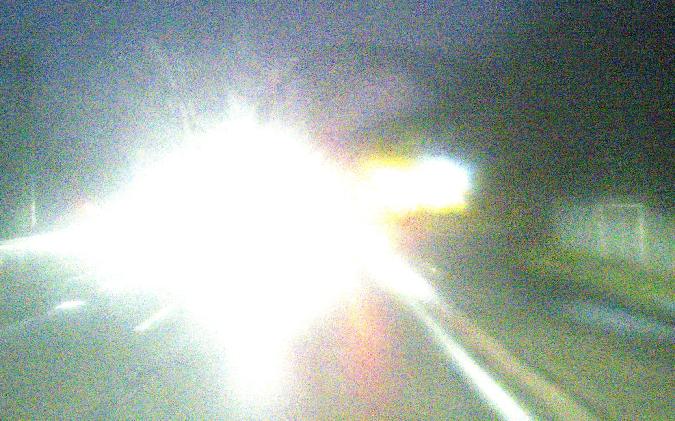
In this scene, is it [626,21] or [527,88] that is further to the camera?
[527,88]

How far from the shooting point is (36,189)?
135 feet

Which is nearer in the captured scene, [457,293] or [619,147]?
[619,147]

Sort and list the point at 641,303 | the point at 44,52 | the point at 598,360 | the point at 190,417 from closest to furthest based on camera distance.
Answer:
the point at 190,417 → the point at 598,360 → the point at 641,303 → the point at 44,52

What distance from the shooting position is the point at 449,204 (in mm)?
71175

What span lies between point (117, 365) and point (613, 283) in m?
11.1

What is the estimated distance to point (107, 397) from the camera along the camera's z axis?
36.3 feet

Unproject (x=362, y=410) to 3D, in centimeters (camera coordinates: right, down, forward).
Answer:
(19, 146, 1021)

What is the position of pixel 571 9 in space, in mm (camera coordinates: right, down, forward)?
(5684, -4849, 33928)

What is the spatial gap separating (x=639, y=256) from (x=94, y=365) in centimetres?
1390

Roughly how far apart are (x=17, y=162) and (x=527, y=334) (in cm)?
2947

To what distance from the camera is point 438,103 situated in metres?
63.2

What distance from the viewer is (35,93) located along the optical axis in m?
41.1

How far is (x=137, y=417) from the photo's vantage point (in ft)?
32.2

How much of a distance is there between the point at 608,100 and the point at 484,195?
3783 cm

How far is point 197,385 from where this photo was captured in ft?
38.1

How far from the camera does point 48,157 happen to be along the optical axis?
1619 inches

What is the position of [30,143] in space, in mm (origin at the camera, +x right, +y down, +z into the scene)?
(-9111, -1973, 41180)

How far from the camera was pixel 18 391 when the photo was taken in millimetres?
11352

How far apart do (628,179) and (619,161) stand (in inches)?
21.7

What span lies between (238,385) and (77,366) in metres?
2.79

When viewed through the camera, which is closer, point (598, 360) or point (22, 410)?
point (22, 410)

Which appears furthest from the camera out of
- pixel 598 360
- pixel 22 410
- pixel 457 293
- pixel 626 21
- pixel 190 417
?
pixel 457 293
